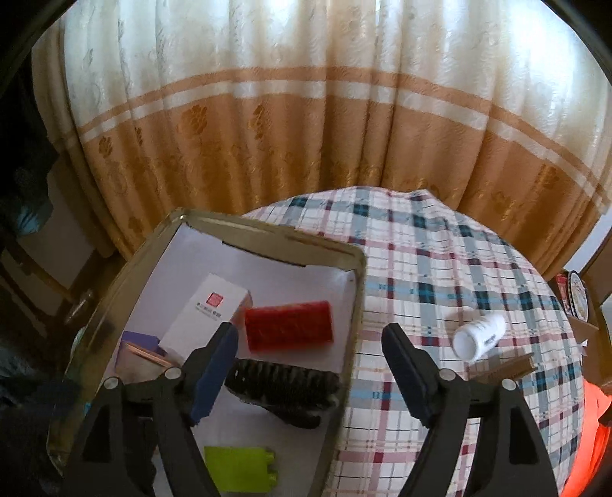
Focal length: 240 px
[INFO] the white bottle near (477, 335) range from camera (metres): 0.154
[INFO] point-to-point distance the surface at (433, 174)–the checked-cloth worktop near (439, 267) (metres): 0.282
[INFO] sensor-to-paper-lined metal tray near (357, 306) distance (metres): 0.167
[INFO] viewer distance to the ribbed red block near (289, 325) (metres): 0.162
